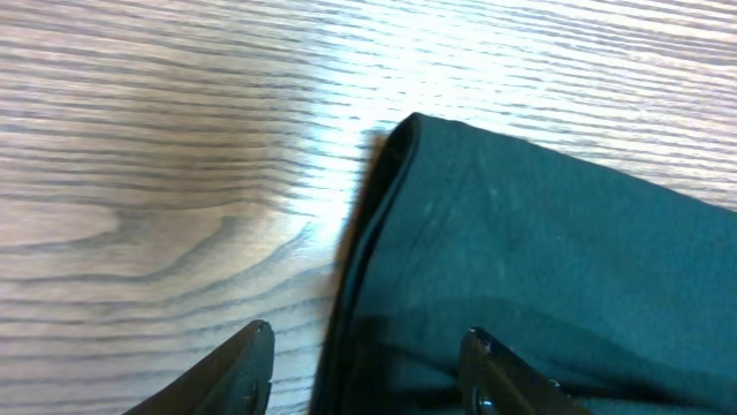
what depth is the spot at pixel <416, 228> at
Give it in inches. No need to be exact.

I'd say 6in.

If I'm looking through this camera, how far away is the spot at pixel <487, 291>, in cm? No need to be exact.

Its depth is about 16cm.

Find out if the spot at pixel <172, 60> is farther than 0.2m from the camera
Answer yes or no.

no

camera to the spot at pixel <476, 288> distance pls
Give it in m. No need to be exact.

0.16m from the camera.

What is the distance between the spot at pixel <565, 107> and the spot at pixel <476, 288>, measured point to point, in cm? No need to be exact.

Best guess: 9cm.

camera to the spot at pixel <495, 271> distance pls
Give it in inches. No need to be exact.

It's 6in away.

